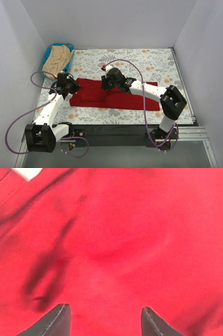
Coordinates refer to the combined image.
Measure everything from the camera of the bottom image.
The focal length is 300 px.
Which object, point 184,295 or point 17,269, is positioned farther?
point 184,295

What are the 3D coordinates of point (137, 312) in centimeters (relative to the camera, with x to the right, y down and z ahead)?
(2.3, 5.4, 26.2)

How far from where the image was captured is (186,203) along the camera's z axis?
0.243 m

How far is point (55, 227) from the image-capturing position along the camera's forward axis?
19.3 centimetres

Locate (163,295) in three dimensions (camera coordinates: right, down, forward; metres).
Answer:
(0.047, 0.039, 0.271)

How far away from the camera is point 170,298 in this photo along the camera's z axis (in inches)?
10.84

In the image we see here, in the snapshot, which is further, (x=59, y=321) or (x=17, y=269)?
(x=17, y=269)

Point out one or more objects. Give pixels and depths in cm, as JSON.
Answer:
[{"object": "shirt", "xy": [157, 228], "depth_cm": 23.7}]

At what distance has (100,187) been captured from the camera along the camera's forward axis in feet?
0.666

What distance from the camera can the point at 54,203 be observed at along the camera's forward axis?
185mm

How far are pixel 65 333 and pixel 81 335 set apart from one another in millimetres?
115

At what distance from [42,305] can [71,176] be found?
91 mm

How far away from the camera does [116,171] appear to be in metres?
0.205

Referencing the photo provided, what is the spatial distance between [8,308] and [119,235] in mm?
94

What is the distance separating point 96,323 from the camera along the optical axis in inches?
9.53

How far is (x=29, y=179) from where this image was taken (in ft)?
0.584

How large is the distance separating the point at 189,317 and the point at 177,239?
0.092 meters

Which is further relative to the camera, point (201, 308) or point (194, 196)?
point (201, 308)
